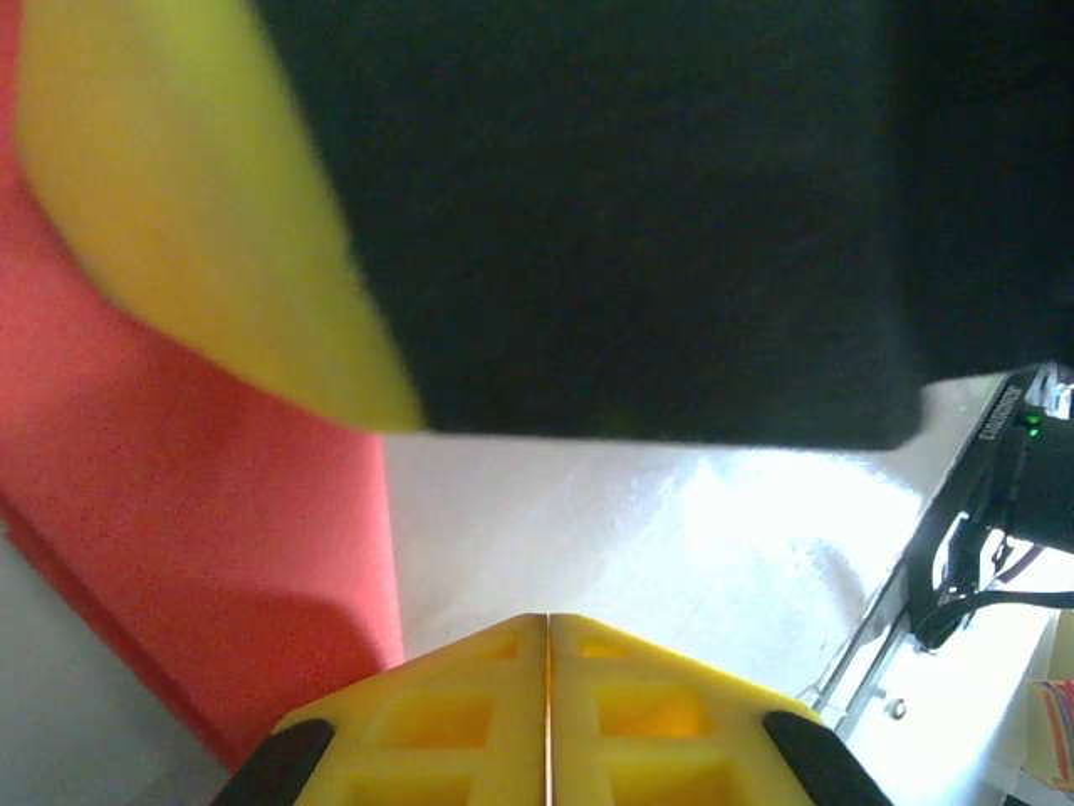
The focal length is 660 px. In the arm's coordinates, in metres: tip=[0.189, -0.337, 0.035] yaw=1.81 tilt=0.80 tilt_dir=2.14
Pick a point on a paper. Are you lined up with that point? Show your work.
Paper: pixel (202, 502)
Going straight down, the gripper lands at: (472, 603)
Gap right in the image: about -0.038 m
Gap up in the image: about 0.029 m
Image right, in the arm's axes = (cos(yaw), sin(yaw)) = (cos(1.81), sin(1.81)) = (-0.237, 0.972)
Image up, in the arm's axes = (-sin(yaw), cos(yaw)) = (-0.972, -0.237)
Move = gap right * image right + gap up * image up = -0.038 * (-0.237, 0.972) + 0.029 * (-0.972, -0.237) = (-0.019, -0.044) m
Target = tip + move = (0.189, -0.337) + (-0.019, -0.044) = (0.170, -0.381) m
Length of the move = sqrt((-0.019)^2 + (-0.044)^2) = 0.048 m
Lined up (within 0.02 m)? 0.048 >= 0.02, so no
